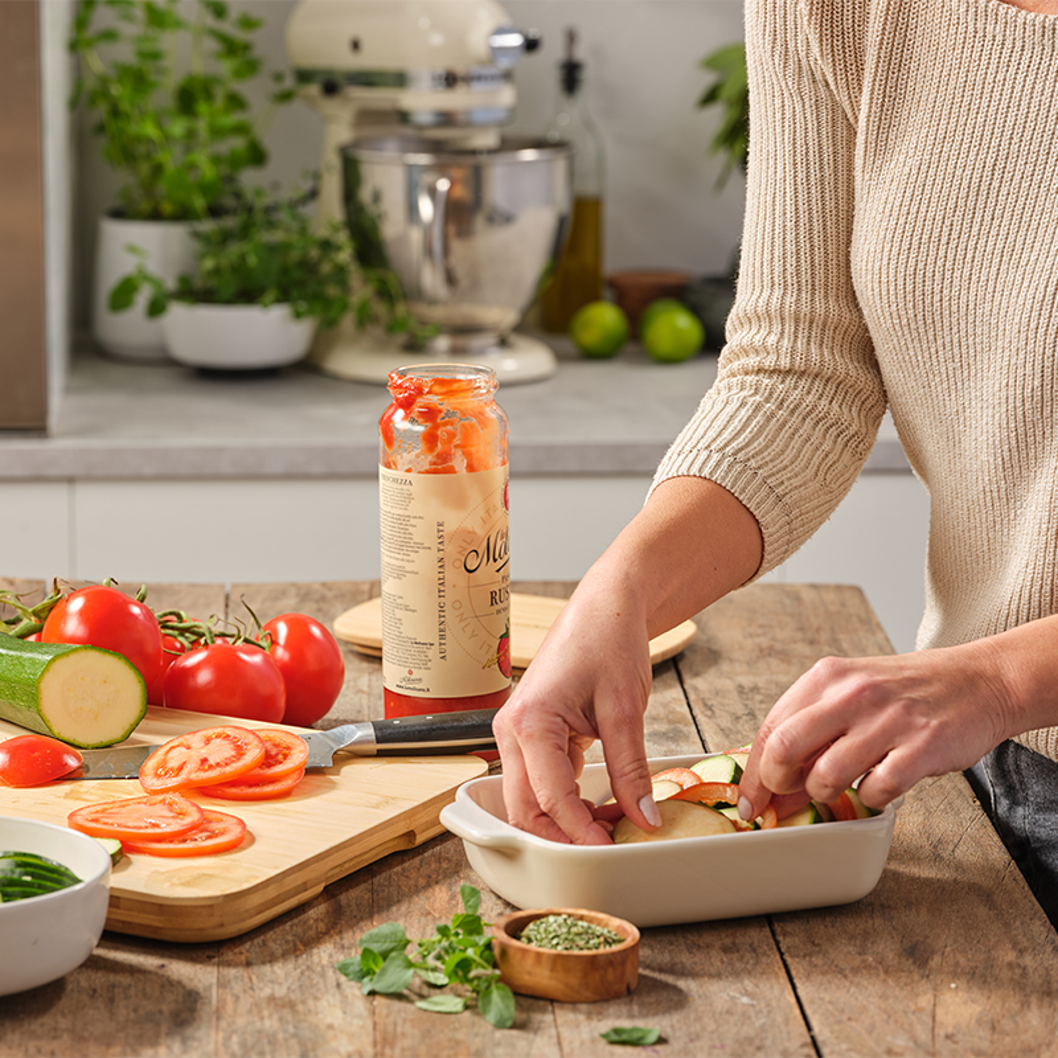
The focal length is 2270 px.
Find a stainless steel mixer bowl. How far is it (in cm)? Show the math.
Pixel: (459, 225)
Opposite edges: (345, 191), (557, 251)
Size in pixels = √((557 - 345)² + (251 - 191)²) = 220 px
Physical size ≈ 19.2 cm
Depth = focal length × physical size / size in pixels = 2270 × 19.2 / 220 = 198.1 cm
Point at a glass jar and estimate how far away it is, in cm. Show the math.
Pixel: (445, 541)
Opposite edges: (442, 364), (445, 710)
Size in pixels = √((445 - 442)² + (710 - 364)²) = 346 px
Physical size ≈ 17.7 cm
Depth = focal length × physical size / size in pixels = 2270 × 17.7 / 346 = 116.1 cm
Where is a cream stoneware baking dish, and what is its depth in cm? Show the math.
Pixel: (671, 861)
Opposite edges: (445, 825), (881, 873)
Size in pixels = √((881 - 445)² + (873 - 825)²) = 439 px
Physical size ≈ 19.8 cm
Depth = focal length × physical size / size in pixels = 2270 × 19.8 / 439 = 102.4 cm
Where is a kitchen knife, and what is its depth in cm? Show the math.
Pixel: (340, 741)
Opposite edges: (62, 776), (491, 729)
Size in pixels = √((491 - 62)² + (776 - 729)²) = 432 px
Physical size ≈ 21.7 cm
Depth = focal length × physical size / size in pixels = 2270 × 21.7 / 432 = 114.0 cm
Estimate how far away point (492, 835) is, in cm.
101.9
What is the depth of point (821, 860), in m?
1.028
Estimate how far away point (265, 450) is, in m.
1.829
